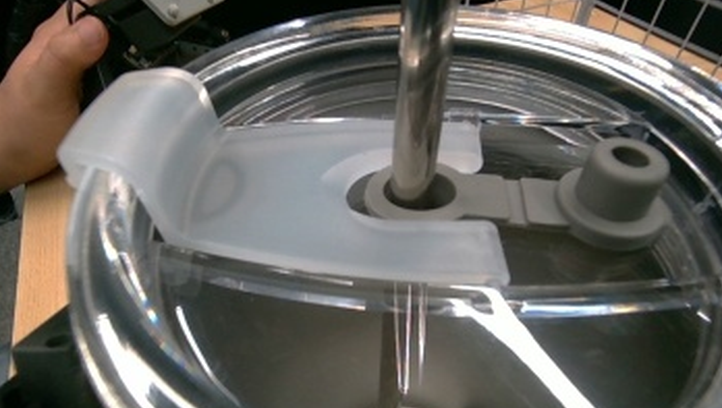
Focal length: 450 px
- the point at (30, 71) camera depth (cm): 26
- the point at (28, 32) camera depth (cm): 30
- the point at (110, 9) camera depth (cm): 26
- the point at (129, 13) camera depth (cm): 27
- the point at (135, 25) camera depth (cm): 27
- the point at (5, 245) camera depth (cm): 118
